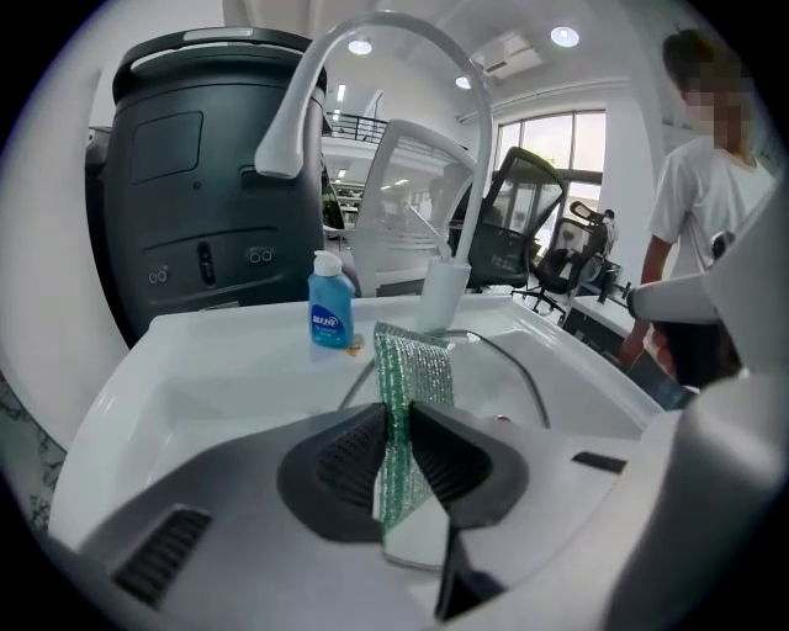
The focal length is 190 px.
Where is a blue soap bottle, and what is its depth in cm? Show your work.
Location: (327, 313)
Endpoints: (308, 300), (353, 300)
Size in the image = 353 - 308 = 45 px
Real size ≈ 4.9 cm
Depth = focal length × real size / size in the image = 190 × 4.9 / 45 = 20.7 cm
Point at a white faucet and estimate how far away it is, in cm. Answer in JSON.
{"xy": [440, 290], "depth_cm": 22.7}
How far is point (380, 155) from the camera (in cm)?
38.8
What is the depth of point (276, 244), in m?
0.35
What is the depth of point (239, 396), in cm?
14.3
